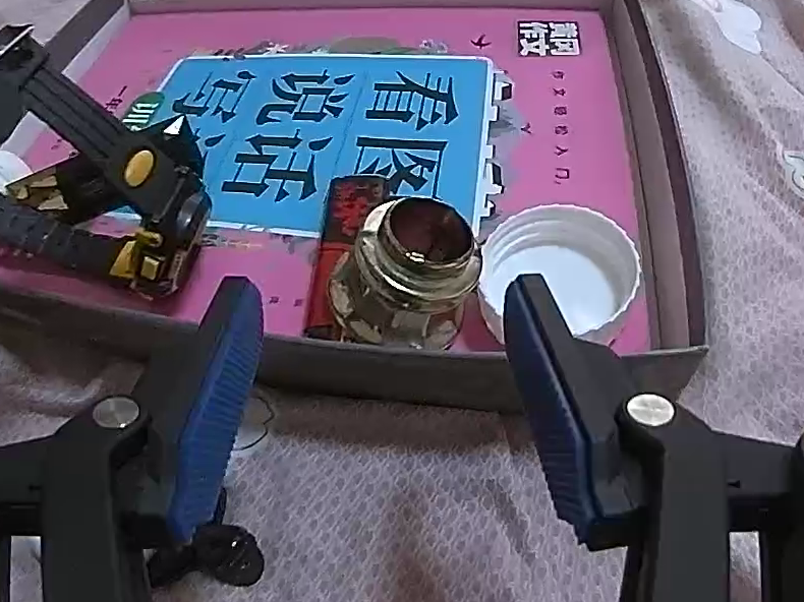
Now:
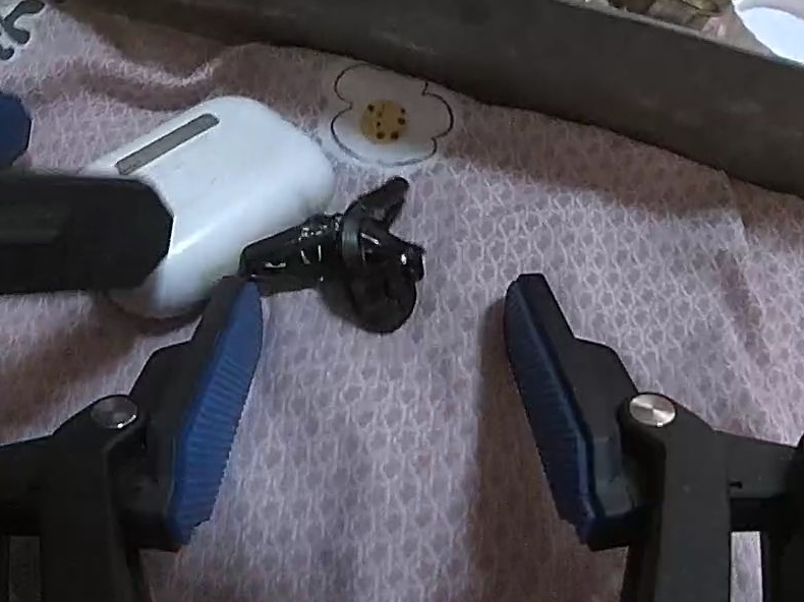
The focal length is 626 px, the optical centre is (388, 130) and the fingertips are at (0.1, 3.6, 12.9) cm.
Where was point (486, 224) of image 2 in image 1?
[306, 490]
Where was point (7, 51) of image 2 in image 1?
out of view
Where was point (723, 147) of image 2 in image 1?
[485, 400]
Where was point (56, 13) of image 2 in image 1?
out of view
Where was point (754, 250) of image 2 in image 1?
[520, 472]
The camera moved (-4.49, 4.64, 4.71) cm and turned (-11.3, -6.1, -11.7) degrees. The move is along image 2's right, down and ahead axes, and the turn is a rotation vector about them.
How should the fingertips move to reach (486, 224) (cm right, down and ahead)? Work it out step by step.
In image 1: (306, 490)
Lens distortion: too large to triangulate
Depth ≈ 13.6 cm
Right of the camera = (x − centre x) × depth / focal length = (486 − 388) × 13.6 / 626 = 2.1 cm
Down from the camera = (y − centre y) × depth / focal length = (224 − 130) × 13.6 / 626 = 2.0 cm
Offset = (right, down, depth) − fingertips = (2.1, 2.0, 13.6) − (0.1, 3.6, 12.9) = (2.0, -1.6, 0.7) cm
Would the fingertips close on that exact spot? maybe
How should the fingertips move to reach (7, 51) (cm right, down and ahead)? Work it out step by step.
In image 1: out of view, so can't triangulate
Depth ≈ 17.0 cm
Right of the camera ≈ -12.0 cm
Down from the camera ≈ -2.5 cm
Offset = (right, down, depth) − fingertips = (-12.0, -2.5, 17.0) − (0.1, 3.6, 12.9) = (-12.1, -6.1, 4.1) cm
Would the fingertips close on that exact spot? no
